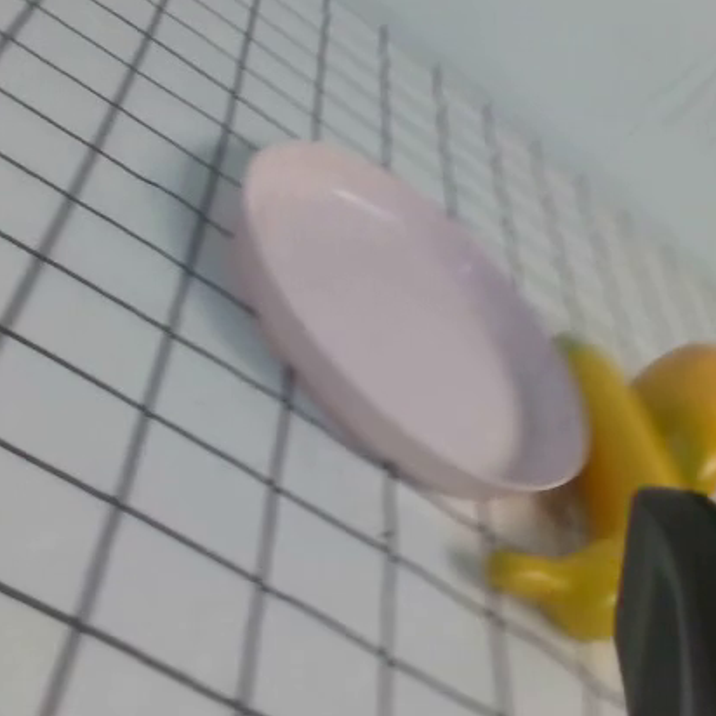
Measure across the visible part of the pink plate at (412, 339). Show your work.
Actual size ~ 17.4 cm
Edge pixels: (247, 173), (558, 484)
Size in pixels = sqrt((558 - 247)**2 + (484 - 173)**2) = 440 px
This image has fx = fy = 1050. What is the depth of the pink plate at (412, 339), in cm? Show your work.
Distance = focal length * actual size / size in pixels = 1050 * 17.4 / 440 = 41.5 cm
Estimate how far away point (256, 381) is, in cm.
36.2
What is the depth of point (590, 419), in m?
0.467
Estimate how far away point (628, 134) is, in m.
0.790
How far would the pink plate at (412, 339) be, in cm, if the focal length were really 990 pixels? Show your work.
Distance = focal length * actual size / size in pixels = 990 * 17.4 / 440 = 39.1 cm
